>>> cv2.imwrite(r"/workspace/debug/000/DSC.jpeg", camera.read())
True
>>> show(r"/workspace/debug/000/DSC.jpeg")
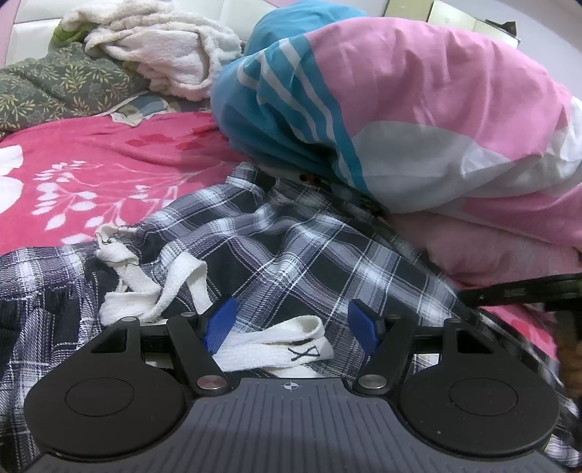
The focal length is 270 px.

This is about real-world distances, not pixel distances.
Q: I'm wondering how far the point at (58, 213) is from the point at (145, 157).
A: 146 mm
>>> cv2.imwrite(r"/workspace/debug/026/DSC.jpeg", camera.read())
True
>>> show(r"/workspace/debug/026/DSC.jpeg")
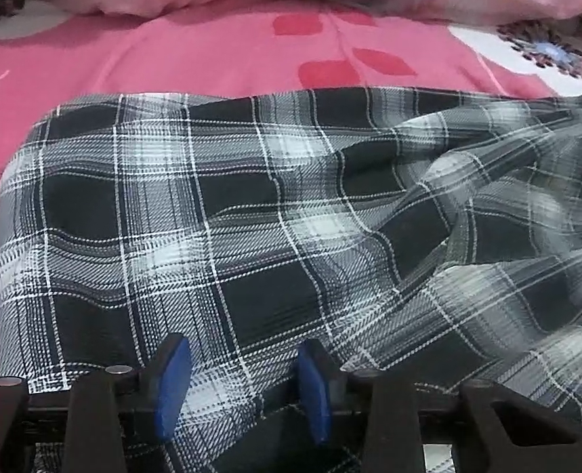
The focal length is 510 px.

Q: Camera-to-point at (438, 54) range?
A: 426 mm
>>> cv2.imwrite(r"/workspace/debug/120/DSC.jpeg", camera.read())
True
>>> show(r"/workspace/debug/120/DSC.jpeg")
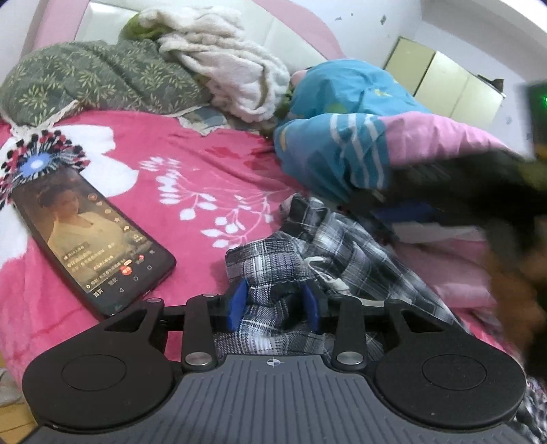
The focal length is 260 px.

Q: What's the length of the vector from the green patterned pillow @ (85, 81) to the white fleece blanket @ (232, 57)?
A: 296 mm
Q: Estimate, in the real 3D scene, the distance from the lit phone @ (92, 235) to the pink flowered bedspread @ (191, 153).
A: 250 mm
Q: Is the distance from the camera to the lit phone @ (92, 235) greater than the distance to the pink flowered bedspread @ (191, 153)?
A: No
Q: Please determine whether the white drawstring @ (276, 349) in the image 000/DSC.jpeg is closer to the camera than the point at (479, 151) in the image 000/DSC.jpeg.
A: Yes
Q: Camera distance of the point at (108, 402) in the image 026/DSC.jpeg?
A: 84 mm
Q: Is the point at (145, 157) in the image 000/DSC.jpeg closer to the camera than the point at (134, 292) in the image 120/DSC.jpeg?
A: No
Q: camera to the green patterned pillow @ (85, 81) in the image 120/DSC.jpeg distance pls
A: 289 mm
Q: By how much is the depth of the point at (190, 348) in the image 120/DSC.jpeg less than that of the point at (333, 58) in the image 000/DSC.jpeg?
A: 112 mm
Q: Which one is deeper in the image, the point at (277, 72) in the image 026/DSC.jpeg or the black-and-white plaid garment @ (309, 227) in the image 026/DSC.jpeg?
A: The point at (277, 72) in the image 026/DSC.jpeg
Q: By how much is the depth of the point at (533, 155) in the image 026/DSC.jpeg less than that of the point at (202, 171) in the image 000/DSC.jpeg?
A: 43 mm
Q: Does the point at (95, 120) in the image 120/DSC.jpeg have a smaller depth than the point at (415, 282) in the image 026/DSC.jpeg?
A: No
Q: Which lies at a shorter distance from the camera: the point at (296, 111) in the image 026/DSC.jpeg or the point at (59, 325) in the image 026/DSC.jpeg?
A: The point at (59, 325) in the image 026/DSC.jpeg
